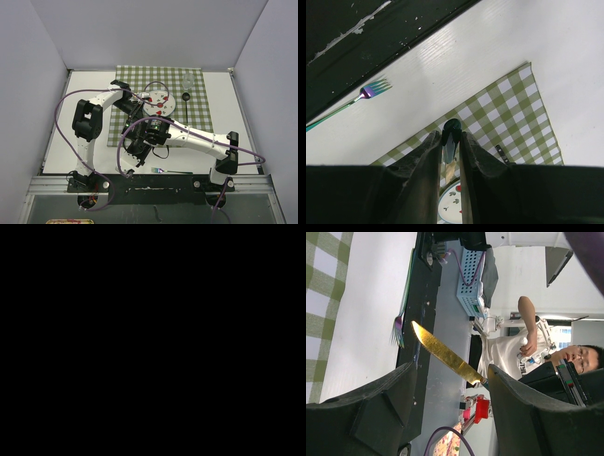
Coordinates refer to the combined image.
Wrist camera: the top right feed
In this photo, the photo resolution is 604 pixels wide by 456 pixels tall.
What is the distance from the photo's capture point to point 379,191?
30 millimetres

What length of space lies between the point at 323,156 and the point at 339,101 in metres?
0.13

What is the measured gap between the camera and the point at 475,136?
427 millimetres

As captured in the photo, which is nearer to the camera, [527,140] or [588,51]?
[588,51]

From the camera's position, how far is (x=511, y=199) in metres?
0.03

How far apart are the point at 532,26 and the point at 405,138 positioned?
1.084 ft

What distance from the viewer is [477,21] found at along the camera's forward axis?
0.31 meters

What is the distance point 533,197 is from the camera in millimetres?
30

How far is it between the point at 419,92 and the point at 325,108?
164mm

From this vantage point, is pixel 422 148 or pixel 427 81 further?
pixel 427 81

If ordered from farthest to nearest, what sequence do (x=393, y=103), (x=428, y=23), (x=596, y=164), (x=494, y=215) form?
(x=596, y=164) → (x=393, y=103) → (x=428, y=23) → (x=494, y=215)

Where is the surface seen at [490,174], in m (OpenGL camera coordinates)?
(0.008, -0.014, -0.040)

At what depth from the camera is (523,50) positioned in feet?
1.16

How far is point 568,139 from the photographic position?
51.7 cm

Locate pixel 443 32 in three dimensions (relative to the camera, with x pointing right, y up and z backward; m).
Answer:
(-0.017, 0.130, -0.302)

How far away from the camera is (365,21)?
267 millimetres

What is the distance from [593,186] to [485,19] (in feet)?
1.07
